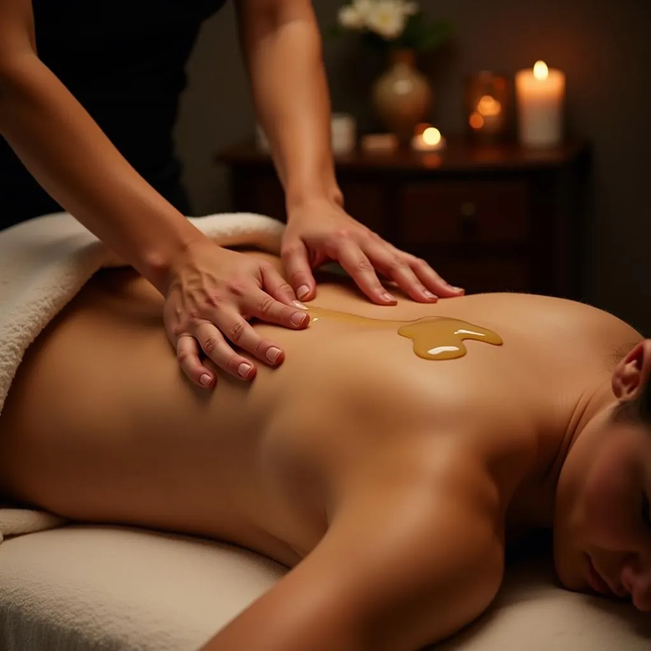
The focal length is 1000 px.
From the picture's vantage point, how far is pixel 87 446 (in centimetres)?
120

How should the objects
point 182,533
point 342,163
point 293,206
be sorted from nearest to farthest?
1. point 182,533
2. point 293,206
3. point 342,163

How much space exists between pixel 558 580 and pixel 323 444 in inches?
11.6

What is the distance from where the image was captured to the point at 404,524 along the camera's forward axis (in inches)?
35.0

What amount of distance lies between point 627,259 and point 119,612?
2.56 metres

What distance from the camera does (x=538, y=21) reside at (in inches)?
124

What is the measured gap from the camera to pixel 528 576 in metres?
1.08

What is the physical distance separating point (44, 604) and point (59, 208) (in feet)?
2.56

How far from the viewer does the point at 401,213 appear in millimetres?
2826

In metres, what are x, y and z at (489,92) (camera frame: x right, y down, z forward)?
(0.50, -0.71, 3.06)

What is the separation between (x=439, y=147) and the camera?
9.76ft

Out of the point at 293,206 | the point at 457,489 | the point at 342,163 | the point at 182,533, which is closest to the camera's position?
the point at 457,489

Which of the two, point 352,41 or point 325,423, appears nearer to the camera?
point 325,423

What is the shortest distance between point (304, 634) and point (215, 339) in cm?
41

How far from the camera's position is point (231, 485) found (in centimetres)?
110

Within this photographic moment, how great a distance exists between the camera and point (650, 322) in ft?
10.5

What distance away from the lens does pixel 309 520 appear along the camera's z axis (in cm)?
103

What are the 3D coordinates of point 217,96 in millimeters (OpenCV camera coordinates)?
(-370, -780, 3422)

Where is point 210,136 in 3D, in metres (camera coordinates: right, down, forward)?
(-0.40, -0.65, 3.46)

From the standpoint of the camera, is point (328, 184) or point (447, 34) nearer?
point (328, 184)

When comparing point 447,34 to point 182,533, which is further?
point 447,34

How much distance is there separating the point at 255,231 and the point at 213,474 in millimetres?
419
